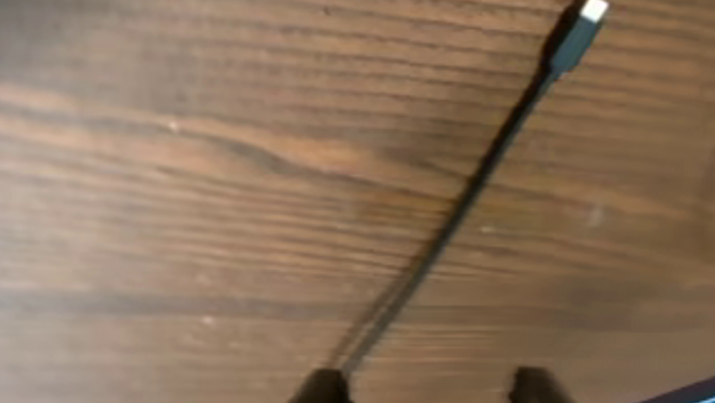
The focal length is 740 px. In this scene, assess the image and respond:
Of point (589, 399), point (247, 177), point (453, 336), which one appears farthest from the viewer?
point (589, 399)

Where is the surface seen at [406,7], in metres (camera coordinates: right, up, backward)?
(0.015, 0.060, -0.225)

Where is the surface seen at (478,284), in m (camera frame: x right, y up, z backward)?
(0.054, -0.036, -0.325)

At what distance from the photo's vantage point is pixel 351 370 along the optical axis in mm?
332

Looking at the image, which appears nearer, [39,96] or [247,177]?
[39,96]

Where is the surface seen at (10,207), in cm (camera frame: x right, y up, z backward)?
(-10.2, -0.1, -22.4)

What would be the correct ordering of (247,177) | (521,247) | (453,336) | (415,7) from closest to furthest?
1. (415,7)
2. (247,177)
3. (521,247)
4. (453,336)

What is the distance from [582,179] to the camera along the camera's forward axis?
0.305 m

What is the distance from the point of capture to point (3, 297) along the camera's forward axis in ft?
0.802

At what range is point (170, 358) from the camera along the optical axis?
28.9 cm

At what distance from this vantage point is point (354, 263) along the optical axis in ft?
0.950

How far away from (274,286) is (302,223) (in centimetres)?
3.1

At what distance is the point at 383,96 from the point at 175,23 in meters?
0.072

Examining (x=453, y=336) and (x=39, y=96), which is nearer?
(x=39, y=96)

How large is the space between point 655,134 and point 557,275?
0.081 meters

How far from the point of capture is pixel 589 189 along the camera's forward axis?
311 millimetres

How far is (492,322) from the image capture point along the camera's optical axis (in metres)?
0.347

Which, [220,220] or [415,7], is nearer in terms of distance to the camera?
[415,7]

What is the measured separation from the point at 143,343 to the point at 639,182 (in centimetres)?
21.5

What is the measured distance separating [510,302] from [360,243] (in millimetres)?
96

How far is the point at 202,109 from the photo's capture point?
22.5 centimetres

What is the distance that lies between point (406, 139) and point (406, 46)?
0.122ft

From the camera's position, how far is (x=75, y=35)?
19.8 cm
